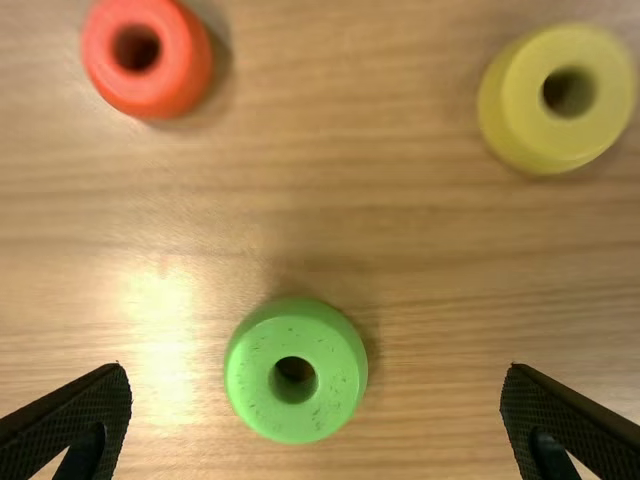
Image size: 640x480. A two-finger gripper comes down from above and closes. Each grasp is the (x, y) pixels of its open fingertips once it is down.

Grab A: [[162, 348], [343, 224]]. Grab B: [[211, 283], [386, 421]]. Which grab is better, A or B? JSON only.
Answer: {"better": "B", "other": "slips"}

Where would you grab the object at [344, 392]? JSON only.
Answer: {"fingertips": [[203, 339], [392, 379]]}

